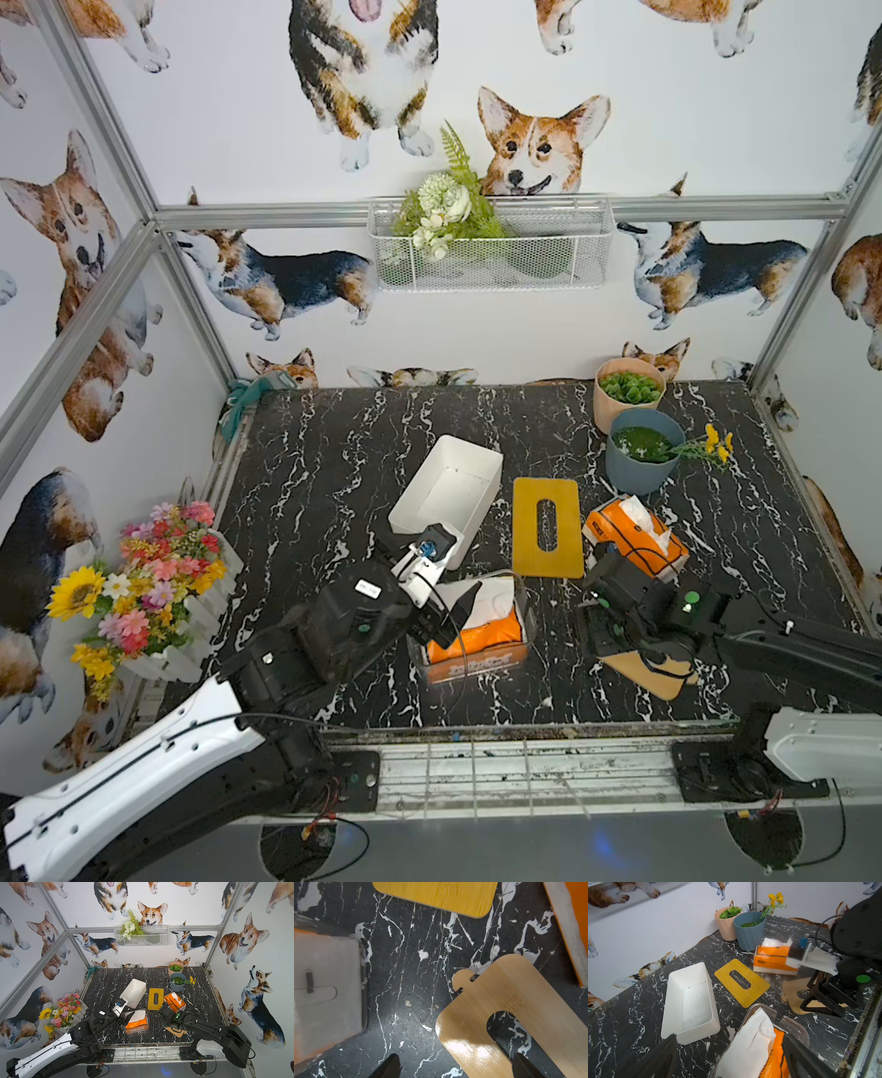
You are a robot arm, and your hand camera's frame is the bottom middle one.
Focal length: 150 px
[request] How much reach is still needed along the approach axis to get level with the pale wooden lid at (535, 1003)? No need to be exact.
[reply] Around 5 centimetres forward.
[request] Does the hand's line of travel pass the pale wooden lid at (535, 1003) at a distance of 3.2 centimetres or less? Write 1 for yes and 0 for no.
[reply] 0
